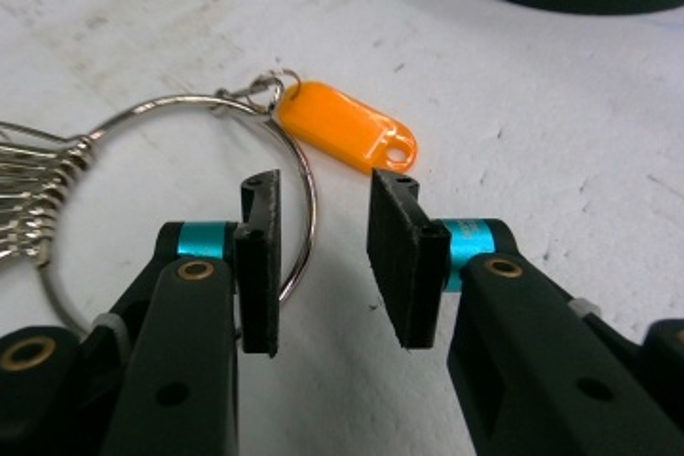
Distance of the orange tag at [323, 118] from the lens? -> 12.9 cm
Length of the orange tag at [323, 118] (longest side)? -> 4.6 cm
